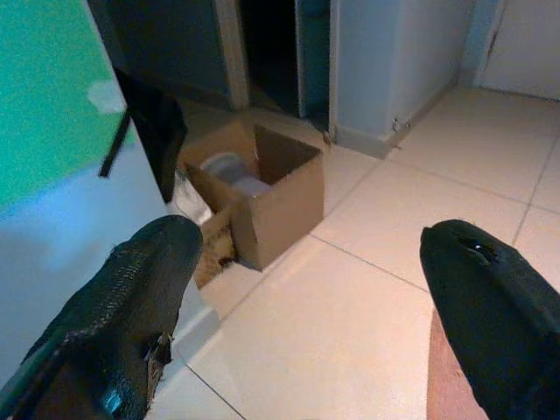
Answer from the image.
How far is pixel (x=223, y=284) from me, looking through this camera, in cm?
Approximately 98.9 cm.
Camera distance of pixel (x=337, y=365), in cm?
Somewhere near 82.2 cm.
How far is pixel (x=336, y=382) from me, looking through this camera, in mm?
796 mm from the camera.
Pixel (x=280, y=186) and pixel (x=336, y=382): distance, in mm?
Somewhere around 475 mm.
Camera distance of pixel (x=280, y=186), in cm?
Its depth is about 90.4 cm.
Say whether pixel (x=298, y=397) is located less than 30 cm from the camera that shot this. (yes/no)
no
